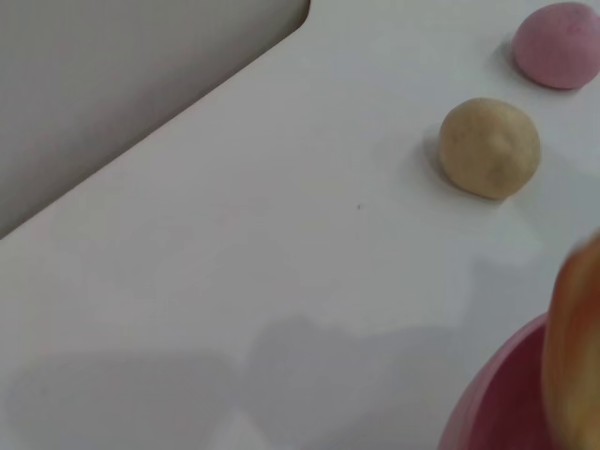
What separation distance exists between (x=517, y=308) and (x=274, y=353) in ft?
0.469

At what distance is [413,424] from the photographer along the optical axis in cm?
28.9

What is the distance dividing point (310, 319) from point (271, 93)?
17.6 centimetres

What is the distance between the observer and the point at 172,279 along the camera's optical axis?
0.322 meters

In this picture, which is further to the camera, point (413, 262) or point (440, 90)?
point (440, 90)

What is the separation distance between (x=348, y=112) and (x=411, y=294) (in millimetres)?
145

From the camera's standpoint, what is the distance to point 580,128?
16.35 inches

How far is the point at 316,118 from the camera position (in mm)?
399

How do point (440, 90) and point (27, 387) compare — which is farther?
point (440, 90)

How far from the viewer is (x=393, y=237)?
1.148 ft

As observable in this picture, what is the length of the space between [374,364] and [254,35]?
27.7cm

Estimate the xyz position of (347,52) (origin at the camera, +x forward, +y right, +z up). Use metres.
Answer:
(0.439, 0.041, 0.134)

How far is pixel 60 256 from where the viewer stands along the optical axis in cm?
32.4

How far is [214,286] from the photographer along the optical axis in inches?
12.67

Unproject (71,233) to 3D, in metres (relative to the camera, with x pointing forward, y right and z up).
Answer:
(0.333, -0.128, -0.004)

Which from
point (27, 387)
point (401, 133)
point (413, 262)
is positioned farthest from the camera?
point (401, 133)

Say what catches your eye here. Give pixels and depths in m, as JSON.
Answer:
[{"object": "pink dome", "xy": [562, 44], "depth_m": 0.407}]

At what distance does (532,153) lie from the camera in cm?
34.8
